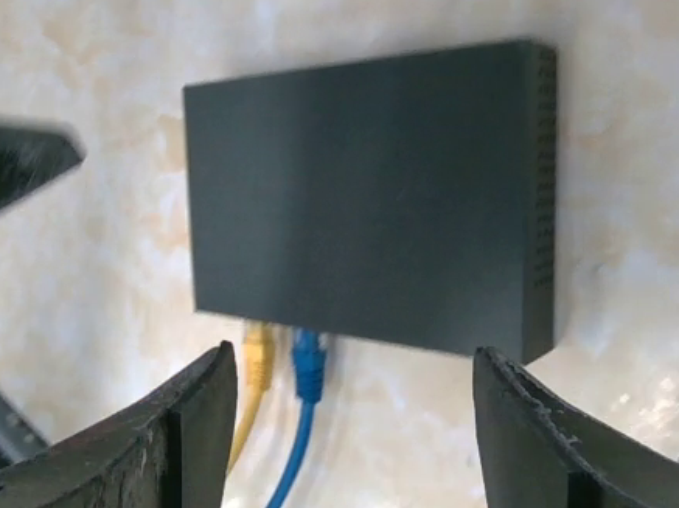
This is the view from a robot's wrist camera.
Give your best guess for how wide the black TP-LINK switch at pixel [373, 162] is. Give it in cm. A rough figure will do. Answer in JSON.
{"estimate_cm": 10}
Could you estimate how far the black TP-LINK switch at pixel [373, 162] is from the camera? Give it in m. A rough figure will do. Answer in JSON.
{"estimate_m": 0.23}
